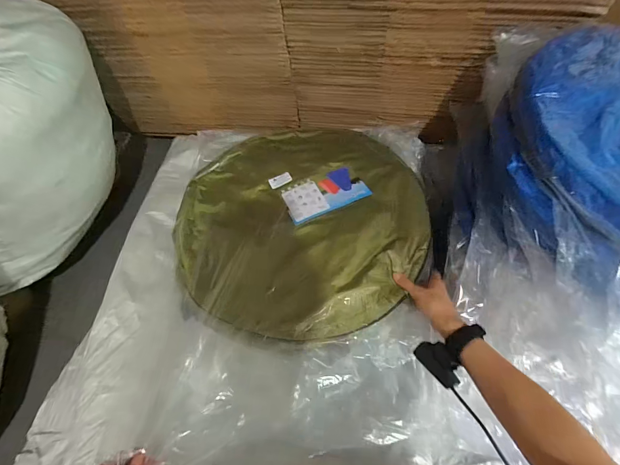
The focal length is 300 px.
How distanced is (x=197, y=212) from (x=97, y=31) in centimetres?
62.6

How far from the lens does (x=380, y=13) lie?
66.7 cm

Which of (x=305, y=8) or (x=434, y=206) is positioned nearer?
(x=305, y=8)

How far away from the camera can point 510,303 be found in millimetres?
481

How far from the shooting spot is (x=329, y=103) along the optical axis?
87.4 centimetres

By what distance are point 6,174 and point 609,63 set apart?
1.064 m

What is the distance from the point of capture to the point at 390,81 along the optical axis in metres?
0.778

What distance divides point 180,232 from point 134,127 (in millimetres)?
639

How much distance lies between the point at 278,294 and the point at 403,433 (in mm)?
311

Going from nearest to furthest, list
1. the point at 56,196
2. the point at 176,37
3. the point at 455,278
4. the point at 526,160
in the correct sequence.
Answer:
1. the point at 526,160
2. the point at 455,278
3. the point at 56,196
4. the point at 176,37

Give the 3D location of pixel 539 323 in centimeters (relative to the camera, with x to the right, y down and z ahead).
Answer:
(33.5, 13.3, 44.2)

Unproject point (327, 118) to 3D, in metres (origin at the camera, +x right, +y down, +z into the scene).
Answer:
(0.053, -0.342, 0.909)

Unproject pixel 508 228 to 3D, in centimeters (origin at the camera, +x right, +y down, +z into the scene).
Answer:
(31.0, -0.6, 47.5)

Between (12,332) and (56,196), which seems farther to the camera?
(12,332)

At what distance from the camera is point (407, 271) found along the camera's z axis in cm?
57.2

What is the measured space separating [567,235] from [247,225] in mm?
523

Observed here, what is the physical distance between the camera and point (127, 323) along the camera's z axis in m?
0.698

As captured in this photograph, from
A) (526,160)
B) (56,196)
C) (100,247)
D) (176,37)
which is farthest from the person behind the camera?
(100,247)

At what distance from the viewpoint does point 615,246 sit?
1.159 ft

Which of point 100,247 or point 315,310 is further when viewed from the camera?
point 100,247

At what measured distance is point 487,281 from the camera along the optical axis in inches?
20.30

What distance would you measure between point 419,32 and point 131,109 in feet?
3.012

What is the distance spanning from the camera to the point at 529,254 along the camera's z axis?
437 millimetres
